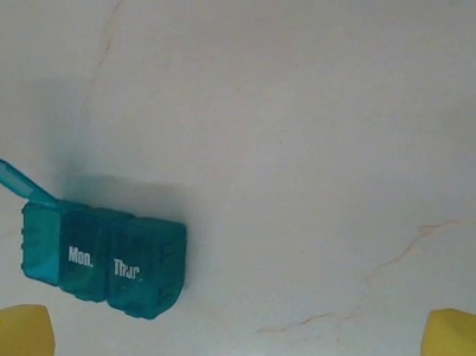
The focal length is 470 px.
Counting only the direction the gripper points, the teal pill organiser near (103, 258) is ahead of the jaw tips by 4 in.
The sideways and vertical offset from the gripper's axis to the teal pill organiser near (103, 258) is 2 in left and 2 in down.
